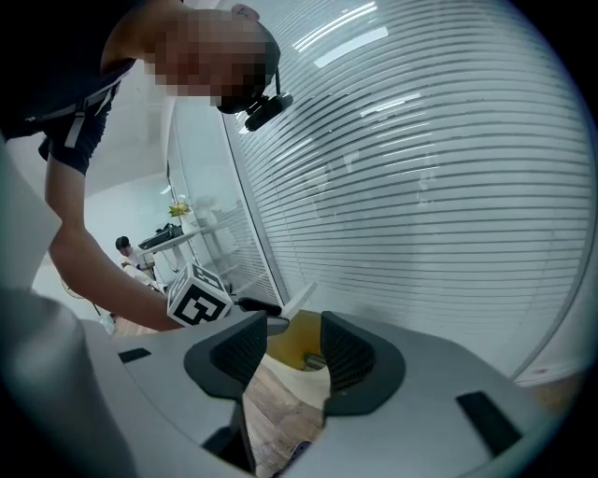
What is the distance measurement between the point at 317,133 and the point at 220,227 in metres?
0.792

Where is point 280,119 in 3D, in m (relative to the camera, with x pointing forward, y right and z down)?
(0.332, -0.052, -0.337)

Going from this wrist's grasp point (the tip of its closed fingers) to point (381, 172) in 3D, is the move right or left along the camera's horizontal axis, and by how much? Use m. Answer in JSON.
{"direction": "right", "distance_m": 0.178}

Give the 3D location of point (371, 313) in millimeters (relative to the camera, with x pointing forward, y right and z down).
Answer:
(401, 236, 245)

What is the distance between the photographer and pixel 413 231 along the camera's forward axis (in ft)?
0.839

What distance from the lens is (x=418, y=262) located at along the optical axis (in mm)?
270

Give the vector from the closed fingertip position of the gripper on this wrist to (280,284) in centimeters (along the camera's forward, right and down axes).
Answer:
(52.5, -7.7, 16.0)

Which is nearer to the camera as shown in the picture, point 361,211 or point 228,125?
point 361,211

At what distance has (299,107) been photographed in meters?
0.288

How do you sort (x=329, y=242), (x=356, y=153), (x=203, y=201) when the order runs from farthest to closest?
1. (x=203, y=201)
2. (x=329, y=242)
3. (x=356, y=153)

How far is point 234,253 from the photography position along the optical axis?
0.840m

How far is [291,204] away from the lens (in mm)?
437

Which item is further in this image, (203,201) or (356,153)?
(203,201)

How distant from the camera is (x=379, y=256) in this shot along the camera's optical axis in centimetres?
32.5

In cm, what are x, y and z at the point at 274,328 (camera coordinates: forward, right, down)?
(19.3, -3.8, 13.8)

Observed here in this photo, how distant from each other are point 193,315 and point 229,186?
1.986 feet

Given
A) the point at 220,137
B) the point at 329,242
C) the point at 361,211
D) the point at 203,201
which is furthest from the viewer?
the point at 203,201

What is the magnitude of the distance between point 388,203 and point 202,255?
174.0 cm

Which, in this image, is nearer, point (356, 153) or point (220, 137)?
point (356, 153)

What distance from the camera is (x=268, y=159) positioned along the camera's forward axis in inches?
16.44

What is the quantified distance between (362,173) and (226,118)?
0.591m

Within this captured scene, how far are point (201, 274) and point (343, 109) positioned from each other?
40.4cm

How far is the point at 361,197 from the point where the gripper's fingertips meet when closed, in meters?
0.287

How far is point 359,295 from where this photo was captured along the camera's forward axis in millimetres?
408

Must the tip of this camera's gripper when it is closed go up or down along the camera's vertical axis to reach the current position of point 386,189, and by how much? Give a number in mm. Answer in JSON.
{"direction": "up", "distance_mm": 155}

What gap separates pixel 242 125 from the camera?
0.419 m

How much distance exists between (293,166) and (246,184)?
0.248 meters
